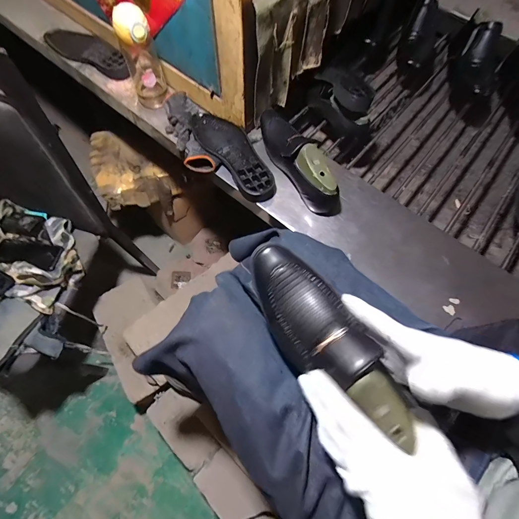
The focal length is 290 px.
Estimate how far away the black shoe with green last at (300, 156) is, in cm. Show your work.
Edges: (263, 112), (340, 212)
True size ≈ 26.8 cm
Size in the image = sqrt((340 - 263)^2 + (212 - 112)^2) = 126 px
Depth = focal length * true size / size in the image = 290 * 26.8 / 126 = 61.7 cm
